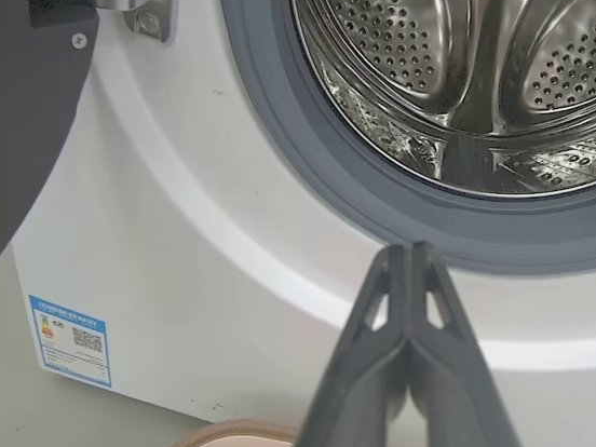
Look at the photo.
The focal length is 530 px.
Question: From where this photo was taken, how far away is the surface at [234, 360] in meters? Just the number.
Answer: 0.481

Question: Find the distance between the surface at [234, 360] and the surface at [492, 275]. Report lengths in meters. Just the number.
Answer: 0.236

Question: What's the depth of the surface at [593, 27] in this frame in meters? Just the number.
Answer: 0.600

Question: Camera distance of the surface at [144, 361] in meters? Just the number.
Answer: 0.522

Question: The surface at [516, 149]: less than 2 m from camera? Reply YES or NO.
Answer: YES

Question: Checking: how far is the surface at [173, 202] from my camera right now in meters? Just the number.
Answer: 0.388

